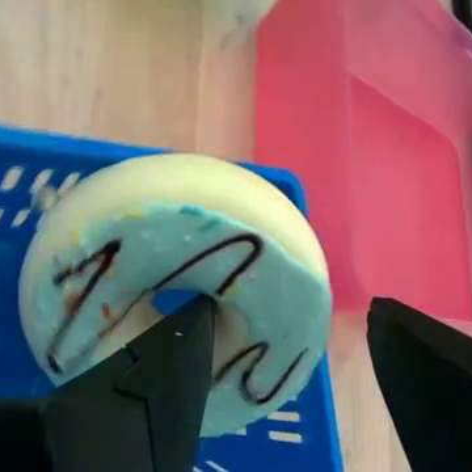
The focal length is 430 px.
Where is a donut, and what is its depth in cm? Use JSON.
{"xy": [176, 283], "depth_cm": 10.0}
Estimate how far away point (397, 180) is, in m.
0.312
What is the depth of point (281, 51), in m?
0.222
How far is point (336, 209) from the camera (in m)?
0.170
